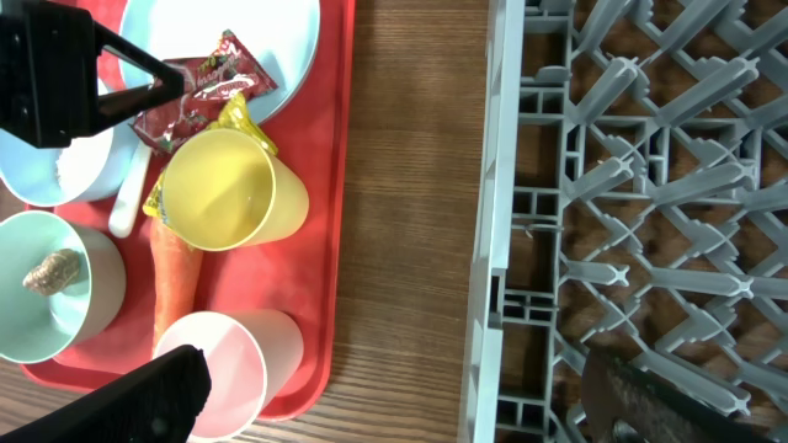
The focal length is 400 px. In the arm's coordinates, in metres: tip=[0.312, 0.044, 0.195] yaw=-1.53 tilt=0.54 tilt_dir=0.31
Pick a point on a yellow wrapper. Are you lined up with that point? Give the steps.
Yellow wrapper: pixel (234, 118)
Spot straight below the gripper: (435, 293)
Gap right in the picture ≈ -0.145 m
Gap up in the picture ≈ 0.126 m
Picture right, in the arm's axes = (cos(yaw), sin(yaw)) = (cos(-1.53), sin(-1.53)) = (0.041, -0.999)
Picture up, in the arm's axes = (-sin(yaw), cos(yaw)) = (0.999, 0.041)
Move = gap right × picture right + gap up × picture up = -0.145 × (0.041, -0.999) + 0.126 × (0.999, 0.041) = (0.120, 0.150) m
Goal = tip + move = (0.312, 0.044) + (0.120, 0.150) = (0.432, 0.194) m
Distance to move = √(0.120² + 0.150²) = 0.192 m
Lined up (within 0.02 m)? 0.192 ≥ 0.02, so no
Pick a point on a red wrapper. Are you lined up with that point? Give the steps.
Red wrapper: pixel (225, 74)
Spot straight below the gripper: (435, 293)
Gap right in the picture ≈ -0.158 m
Gap up in the picture ≈ 0.166 m
Picture right, in the arm's axes = (cos(yaw), sin(yaw)) = (cos(-1.53), sin(-1.53)) = (0.041, -0.999)
Picture up, in the arm's axes = (-sin(yaw), cos(yaw)) = (0.999, 0.041)
Move = gap right × picture right + gap up × picture up = -0.158 × (0.041, -0.999) + 0.166 × (0.999, 0.041) = (0.159, 0.165) m
Goal = tip + move = (0.312, 0.044) + (0.159, 0.165) = (0.471, 0.209) m
Distance to move = √(0.159² + 0.165²) = 0.229 m
Lined up (within 0.02 m)? 0.229 ≥ 0.02, so no
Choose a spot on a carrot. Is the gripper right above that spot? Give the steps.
Carrot: pixel (176, 257)
Spot straight below the gripper: (435, 293)
Gap right in the picture ≈ -0.194 m
Gap up in the picture ≈ 0.024 m
Picture right, in the arm's axes = (cos(yaw), sin(yaw)) = (cos(-1.53), sin(-1.53)) = (0.041, -0.999)
Picture up, in the arm's axes = (-sin(yaw), cos(yaw)) = (0.999, 0.041)
Move = gap right × picture right + gap up × picture up = -0.194 × (0.041, -0.999) + 0.024 × (0.999, 0.041) = (0.016, 0.195) m
Goal = tip + move = (0.312, 0.044) + (0.016, 0.195) = (0.328, 0.239) m
Distance to move = √(0.016² + 0.195²) = 0.196 m
Lined up (within 0.02 m)? 0.196 ≥ 0.02, so no
